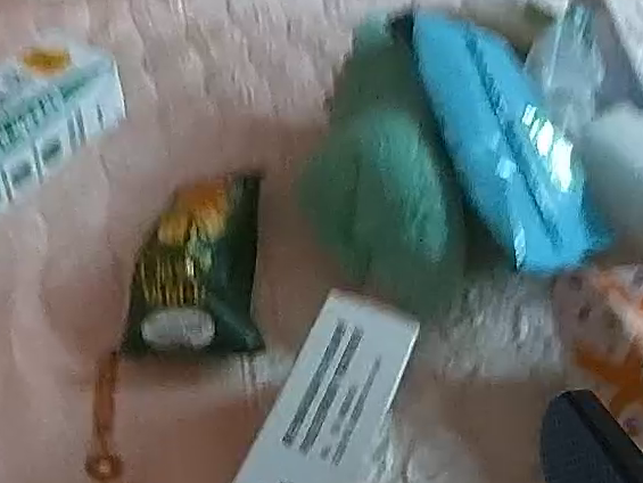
narrower than 2 cm, the dark snack packet? -> No.
So how far away from us is the blue pouch seen at (518, 168) in this picture (cm)? -> 23.6 cm.
